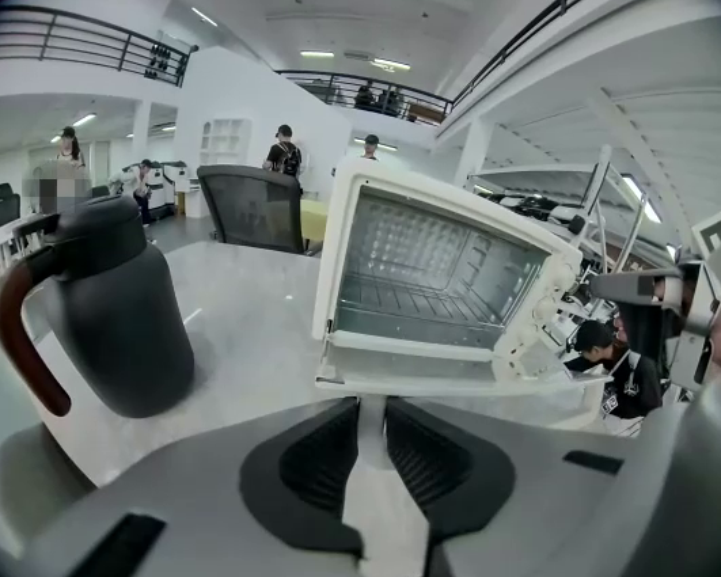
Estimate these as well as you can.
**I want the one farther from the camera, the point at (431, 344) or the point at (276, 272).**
the point at (276, 272)

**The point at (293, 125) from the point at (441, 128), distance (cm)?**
approximately 289 cm

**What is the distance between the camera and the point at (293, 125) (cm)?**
approximately 301 cm

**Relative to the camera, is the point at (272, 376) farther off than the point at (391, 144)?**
no

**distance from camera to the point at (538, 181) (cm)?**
approximately 137 cm

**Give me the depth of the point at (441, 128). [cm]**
approximately 348 cm

